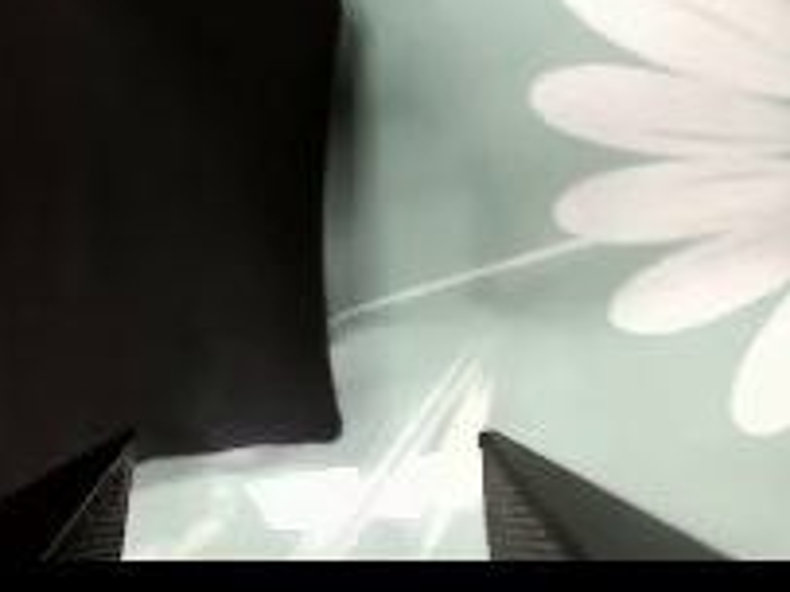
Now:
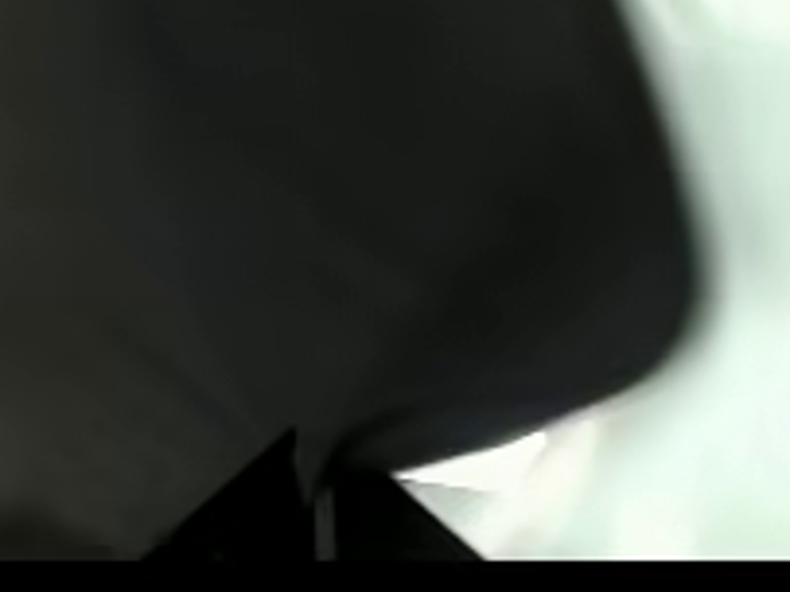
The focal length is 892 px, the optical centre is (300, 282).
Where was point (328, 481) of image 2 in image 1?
on the gripper
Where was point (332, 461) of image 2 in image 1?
on the gripper
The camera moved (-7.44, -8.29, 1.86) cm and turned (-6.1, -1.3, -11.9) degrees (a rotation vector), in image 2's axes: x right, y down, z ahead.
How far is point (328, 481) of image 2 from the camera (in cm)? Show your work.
In image 1: it moves with the camera, so can't triangulate
Depth ≈ 16.7 cm
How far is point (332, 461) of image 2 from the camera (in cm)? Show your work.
In image 1: it moves with the camera, so can't triangulate
Depth ≈ 17.3 cm
